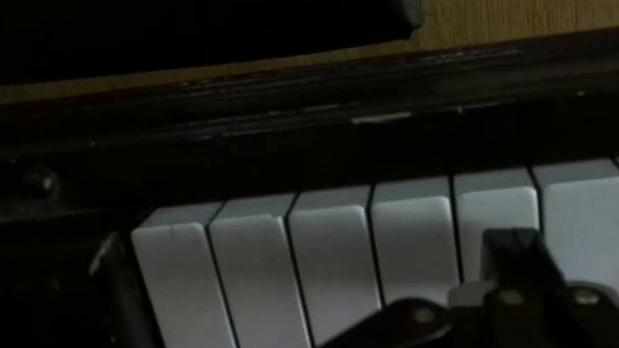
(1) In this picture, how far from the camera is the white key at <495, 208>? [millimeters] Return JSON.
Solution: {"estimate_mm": 164}
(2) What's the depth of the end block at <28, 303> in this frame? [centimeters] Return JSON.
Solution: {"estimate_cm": 18}
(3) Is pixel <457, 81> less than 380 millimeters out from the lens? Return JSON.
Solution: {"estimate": true}
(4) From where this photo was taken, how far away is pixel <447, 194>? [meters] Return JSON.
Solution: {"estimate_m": 0.17}
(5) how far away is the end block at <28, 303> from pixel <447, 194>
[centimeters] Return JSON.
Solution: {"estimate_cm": 12}
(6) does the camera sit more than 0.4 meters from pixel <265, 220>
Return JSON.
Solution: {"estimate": false}
